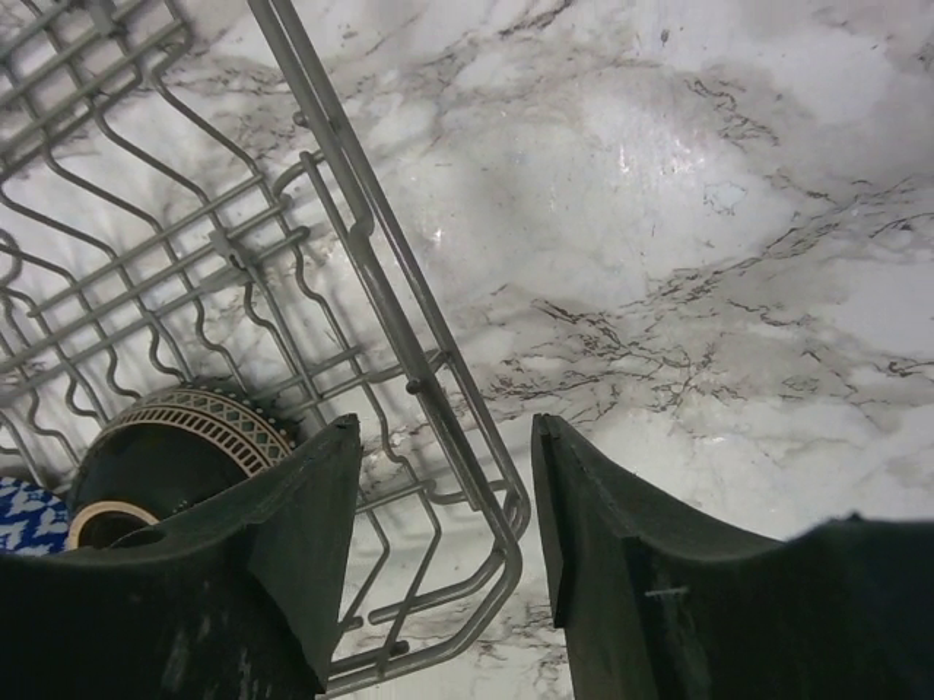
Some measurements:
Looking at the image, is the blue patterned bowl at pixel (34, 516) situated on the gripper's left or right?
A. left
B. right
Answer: A
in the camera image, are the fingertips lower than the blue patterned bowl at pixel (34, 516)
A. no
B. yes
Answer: A
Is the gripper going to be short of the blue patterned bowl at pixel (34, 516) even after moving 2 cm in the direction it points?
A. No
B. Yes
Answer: B
